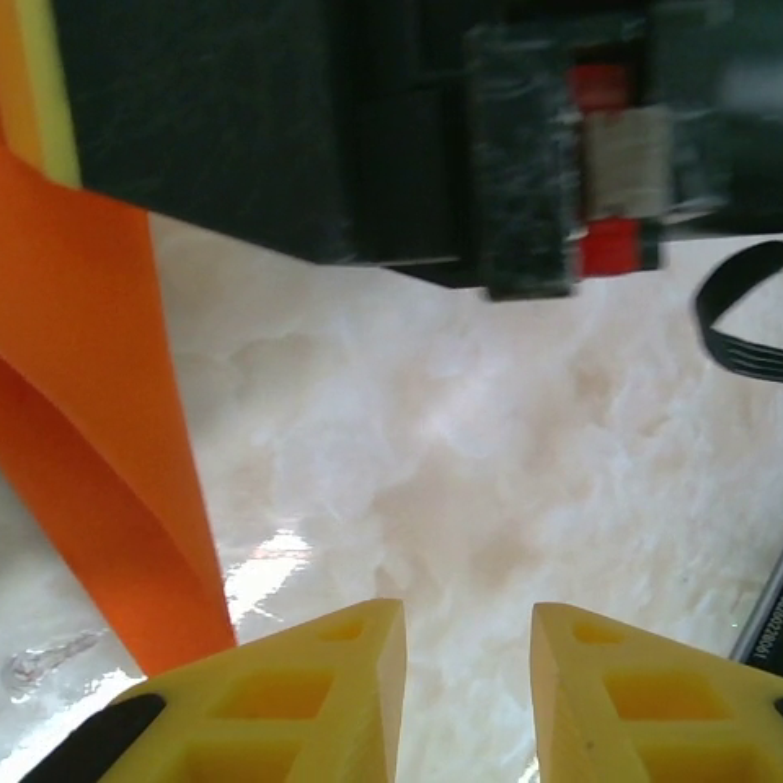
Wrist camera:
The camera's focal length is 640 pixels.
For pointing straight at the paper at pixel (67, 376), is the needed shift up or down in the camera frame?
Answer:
up
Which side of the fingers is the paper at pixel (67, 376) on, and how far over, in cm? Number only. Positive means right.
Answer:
-7
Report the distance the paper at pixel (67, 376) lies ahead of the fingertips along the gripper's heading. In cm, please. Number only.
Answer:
3
